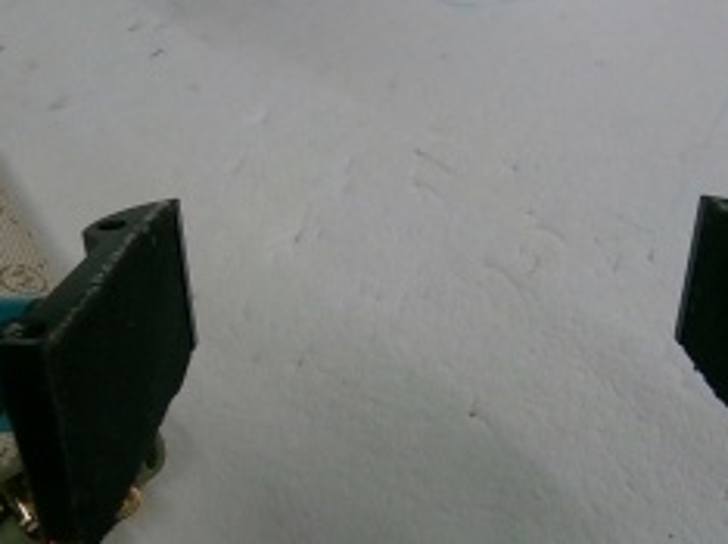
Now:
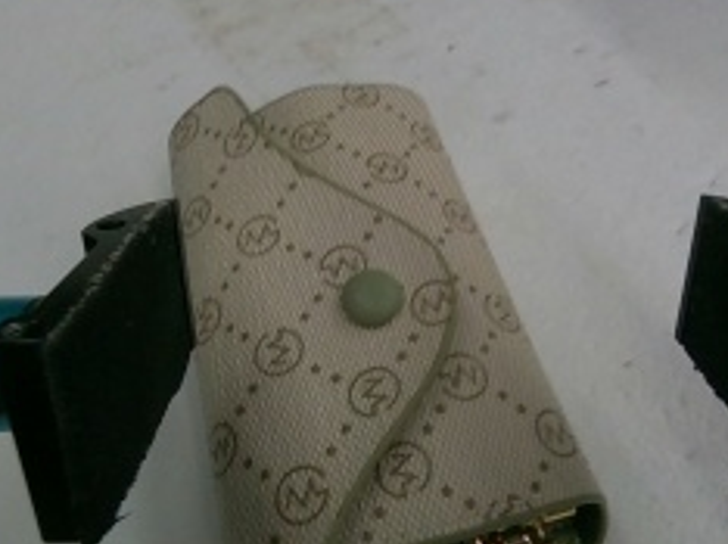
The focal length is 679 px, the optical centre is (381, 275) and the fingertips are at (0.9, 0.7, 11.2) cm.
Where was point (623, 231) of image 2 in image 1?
[184, 181]
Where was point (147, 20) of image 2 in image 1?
out of view
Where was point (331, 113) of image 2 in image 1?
out of view
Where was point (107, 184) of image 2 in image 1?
out of view
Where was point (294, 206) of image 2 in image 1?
out of view
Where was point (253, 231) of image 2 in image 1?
out of view
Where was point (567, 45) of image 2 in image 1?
[121, 24]
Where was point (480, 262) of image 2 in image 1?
[2, 239]
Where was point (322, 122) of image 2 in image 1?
out of view
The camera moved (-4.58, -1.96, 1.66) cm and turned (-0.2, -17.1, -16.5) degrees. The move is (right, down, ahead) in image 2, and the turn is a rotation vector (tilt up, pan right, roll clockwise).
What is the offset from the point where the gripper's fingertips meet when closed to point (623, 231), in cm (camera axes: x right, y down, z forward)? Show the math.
Same point in image 1: (184, 181)
Lens distortion: small
With the camera's turn undone = (184, 181) rotated by (0.2, 17.1, 16.5) degrees = (423, 160)
Parallax in x = 423 - 623 = -200 px
Pixels from centre = 423 - 381 = 42 px
Depth = (focal length · move right - pixels from centre · move ahead) / parallax = (679 · (-4.58) - 42 · 1.66) / (-200) = (-3109.82 - 69.72) / (-200) = -3179.54 / (-200) = 15.9 cm
Right of the camera = (x - centre x) · depth / focal length = (623 - 381) · 15.9 / 679 = 5.7 cm
Down from the camera = (y - centre y) · depth / focal length = (231 - 275) · 15.9 / 679 = -1.0 cm
From the fingertips = (right, down, depth) - fingertips = (5.7, -1.0, 15.9) - (0.9, 0.7, 11.2) = (4.8, -1.7, 4.7) cm
Between the fingers? no
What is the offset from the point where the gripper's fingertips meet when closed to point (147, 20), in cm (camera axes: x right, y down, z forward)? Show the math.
Same point in image 1: out of view, so can't triangulate
Depth ≈ 20.5 cm
Right of the camera = (x - centre x) · depth / focal length = (147 - 381) · 20.5 / 679 = -7.1 cm
Down from the camera = (y - centre y) · depth / focal length = (20 - 275) · 20.5 / 679 = -7.7 cm
From the fingertips = (right, down, depth) - fingertips = (-7.1, -7.7, 20.5) - (0.9, 0.7, 11.2) = (-8.0, -8.4, 9.3) cm
Between the fingers? no
